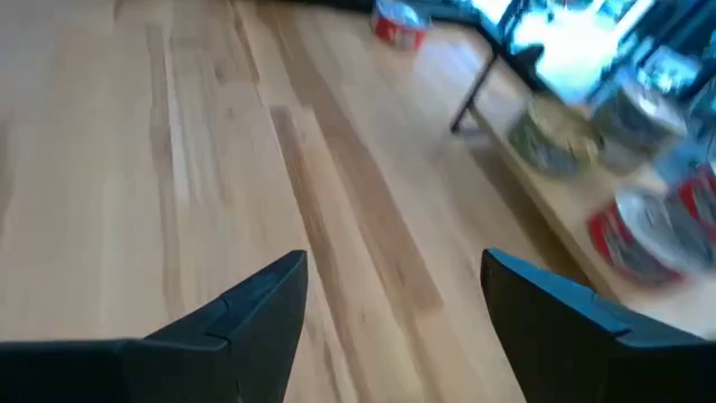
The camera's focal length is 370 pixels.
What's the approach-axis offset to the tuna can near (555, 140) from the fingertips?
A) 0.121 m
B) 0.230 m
B

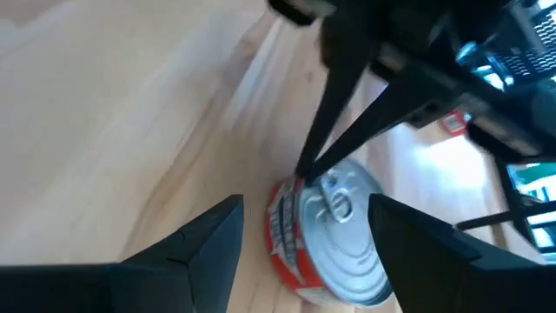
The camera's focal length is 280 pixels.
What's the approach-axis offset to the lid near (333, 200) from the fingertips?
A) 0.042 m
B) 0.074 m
A

